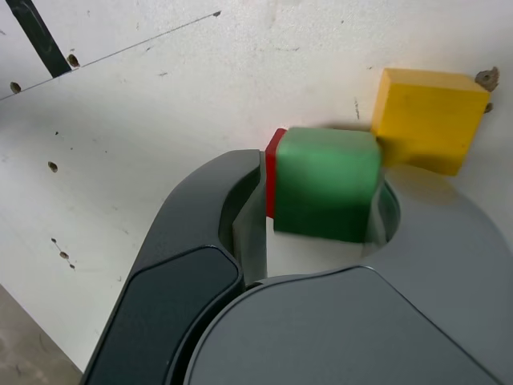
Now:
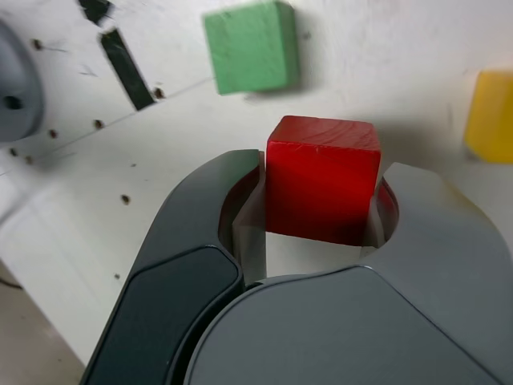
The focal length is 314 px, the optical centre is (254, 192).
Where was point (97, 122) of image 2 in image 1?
[15, 85]
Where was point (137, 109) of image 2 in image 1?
[53, 76]
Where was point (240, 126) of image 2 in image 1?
[157, 102]
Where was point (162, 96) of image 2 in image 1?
[78, 64]
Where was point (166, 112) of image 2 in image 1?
[83, 82]
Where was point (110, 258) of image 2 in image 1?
[46, 223]
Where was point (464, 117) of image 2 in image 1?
[369, 112]
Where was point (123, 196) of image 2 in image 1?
[50, 163]
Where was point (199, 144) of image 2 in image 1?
[119, 118]
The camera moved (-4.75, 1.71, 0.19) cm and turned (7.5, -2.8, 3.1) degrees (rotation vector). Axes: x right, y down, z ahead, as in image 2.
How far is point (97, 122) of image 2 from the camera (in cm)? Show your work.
Match in image 1: (15, 85)
Lens distortion: small
Without the rotation = (15, 85) rotated by (-7.5, 2.8, -3.1) degrees = (41, 144)
Shift in x = 41 - 97 = -56 px
Pixels from centre = 41 - 254 = -213 px
Depth = (focal length · move right - pixels from centre · move ahead) / shift = (314 · (-4.75) - (-213) · 0.19) / (-56) = (-1491.5 - (-40.47)) / (-56) = -1451.03 / (-56) = 25.9 cm
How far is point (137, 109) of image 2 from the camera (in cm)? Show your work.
Match in image 1: (53, 76)
Lens distortion: small
Without the rotation = (53, 76) rotated by (-7.5, 2.8, -3.1) degrees = (76, 133)
Shift in x = 76 - 137 = -61 px
Pixels from centre = 76 - 254 = -178 px
Depth = (focal length · move right - pixels from centre · move ahead) / shift = (314 · (-4.75) - (-178) · 0.19) / (-61) = (-1491.5 - (-33.82)) / (-61) = -1457.68 / (-61) = 23.9 cm
